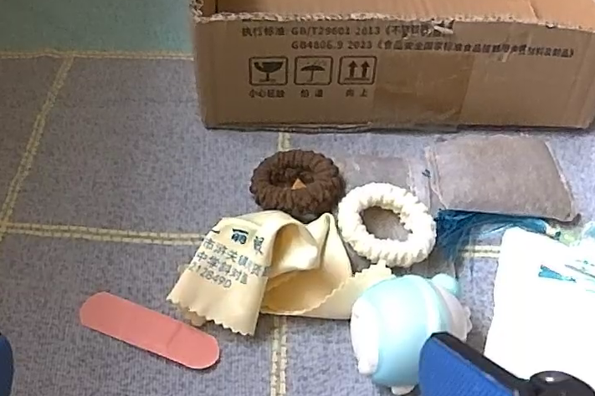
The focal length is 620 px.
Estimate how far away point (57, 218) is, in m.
0.324
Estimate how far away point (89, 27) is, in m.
0.446
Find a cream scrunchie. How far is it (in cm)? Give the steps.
Pixel: (375, 195)
Endpoints: (337, 211), (436, 237)
Size in the image = √((436 - 337)² + (237 - 211)²) = 102 px
Real size ≈ 4.9 cm
Depth = focal length × real size / size in the image = 620 × 4.9 / 102 = 29.8 cm
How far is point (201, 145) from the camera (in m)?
0.359
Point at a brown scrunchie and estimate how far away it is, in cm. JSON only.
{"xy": [300, 184], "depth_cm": 32.3}
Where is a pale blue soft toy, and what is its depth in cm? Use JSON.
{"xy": [398, 312], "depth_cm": 23.3}
